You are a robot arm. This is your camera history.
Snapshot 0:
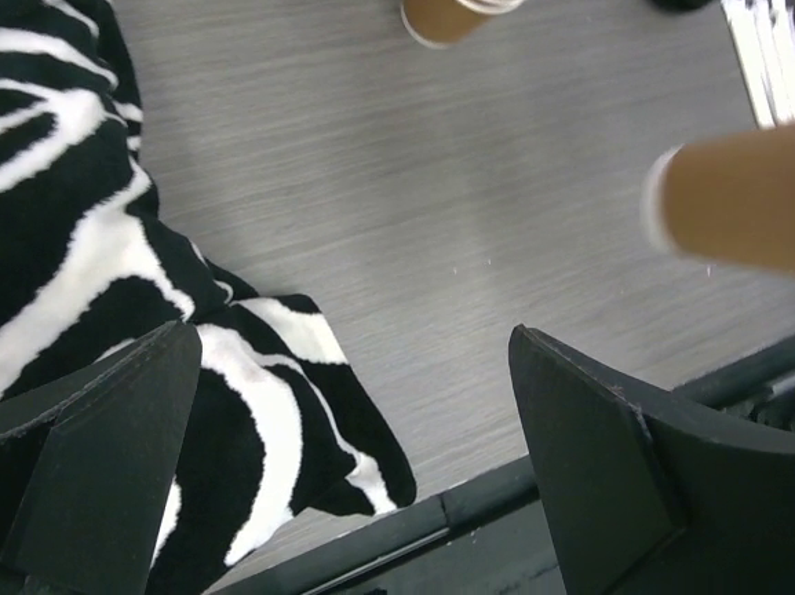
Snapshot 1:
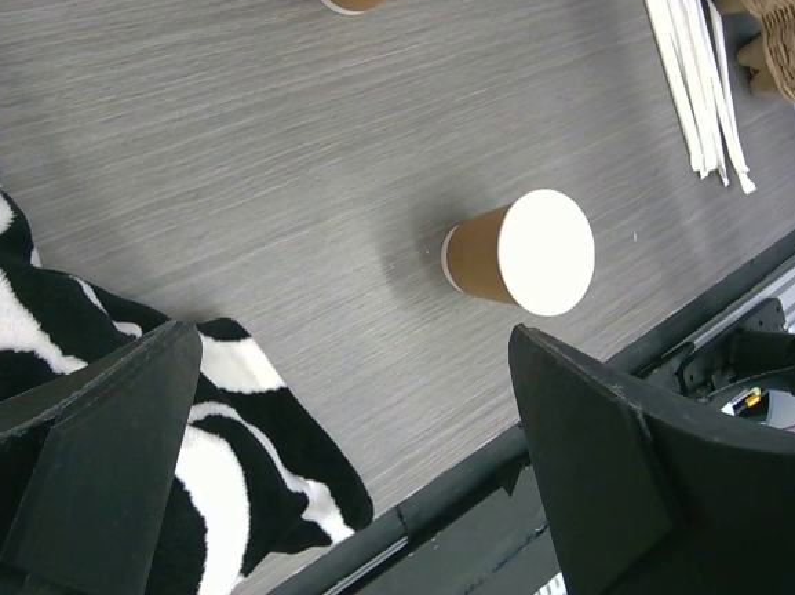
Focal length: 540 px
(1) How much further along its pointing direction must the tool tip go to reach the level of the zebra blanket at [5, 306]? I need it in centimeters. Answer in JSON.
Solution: {"value_cm": 3.9}
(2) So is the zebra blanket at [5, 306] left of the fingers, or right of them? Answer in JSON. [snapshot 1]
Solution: {"value": "left"}
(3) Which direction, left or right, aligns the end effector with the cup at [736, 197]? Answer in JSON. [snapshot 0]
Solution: {"value": "right"}
